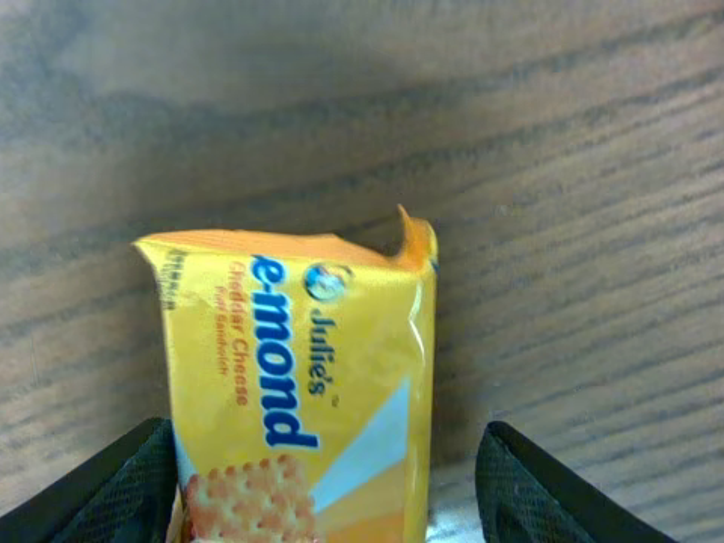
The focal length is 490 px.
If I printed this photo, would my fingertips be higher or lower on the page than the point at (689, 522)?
higher

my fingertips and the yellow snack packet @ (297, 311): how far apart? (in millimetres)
32 mm

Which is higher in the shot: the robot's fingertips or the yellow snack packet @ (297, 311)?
the yellow snack packet @ (297, 311)

